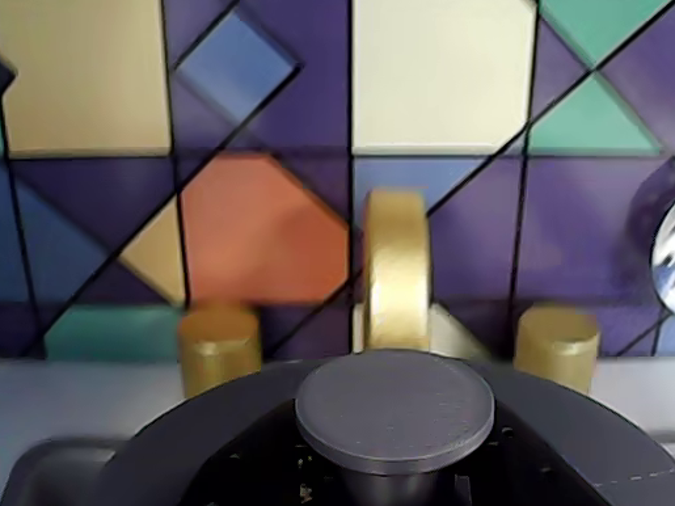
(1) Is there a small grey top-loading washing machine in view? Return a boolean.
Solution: false
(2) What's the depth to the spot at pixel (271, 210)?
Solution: about 30.6 cm
